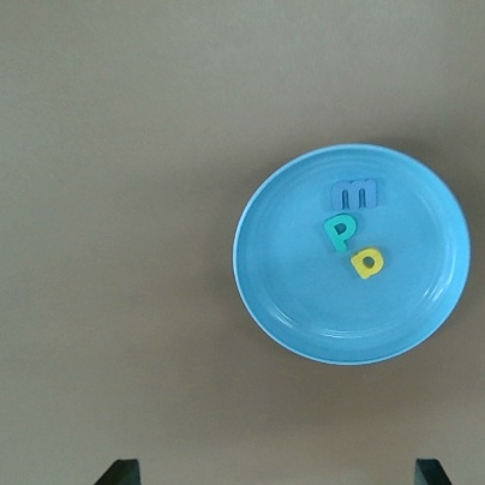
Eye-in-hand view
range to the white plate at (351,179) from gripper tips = not in this picture
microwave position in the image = not visible
